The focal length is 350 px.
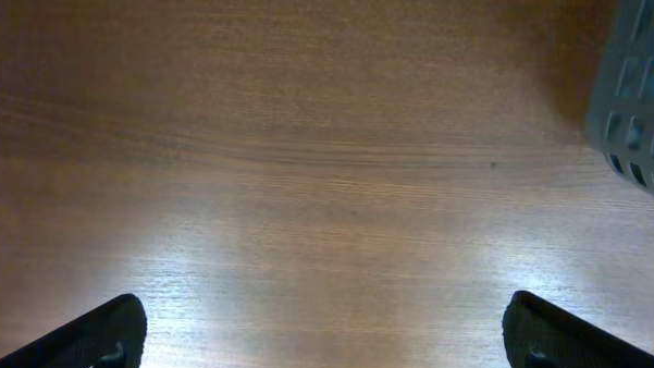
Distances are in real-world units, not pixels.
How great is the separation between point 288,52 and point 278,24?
0.022m

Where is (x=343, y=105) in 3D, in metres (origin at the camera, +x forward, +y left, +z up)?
(0.296, -0.014, 0.066)

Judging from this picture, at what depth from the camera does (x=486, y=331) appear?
1.180 ft

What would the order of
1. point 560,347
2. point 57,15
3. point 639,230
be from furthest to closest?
point 639,230 → point 57,15 → point 560,347

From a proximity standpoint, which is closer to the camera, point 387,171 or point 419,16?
point 419,16

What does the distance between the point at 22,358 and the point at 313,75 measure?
0.261 meters

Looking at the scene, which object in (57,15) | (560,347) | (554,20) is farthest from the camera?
(57,15)

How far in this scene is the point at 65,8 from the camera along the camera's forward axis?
11.22 inches

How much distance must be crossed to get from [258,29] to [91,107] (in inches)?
6.38

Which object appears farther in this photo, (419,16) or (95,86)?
(95,86)

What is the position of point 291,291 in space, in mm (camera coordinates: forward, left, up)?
(357, 36, -108)

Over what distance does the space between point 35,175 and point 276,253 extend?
236mm

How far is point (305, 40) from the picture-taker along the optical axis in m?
0.282

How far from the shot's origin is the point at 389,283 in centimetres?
34.8

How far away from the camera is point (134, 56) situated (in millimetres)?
293

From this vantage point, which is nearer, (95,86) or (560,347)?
(560,347)

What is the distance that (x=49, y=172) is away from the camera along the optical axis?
331mm

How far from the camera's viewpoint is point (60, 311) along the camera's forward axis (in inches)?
15.05

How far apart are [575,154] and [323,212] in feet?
0.737

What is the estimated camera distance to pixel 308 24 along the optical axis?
0.278 metres

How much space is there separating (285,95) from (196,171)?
4.23 inches

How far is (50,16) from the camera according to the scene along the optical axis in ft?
0.944

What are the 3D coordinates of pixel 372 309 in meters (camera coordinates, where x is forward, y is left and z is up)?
(0.359, -0.047, -0.129)
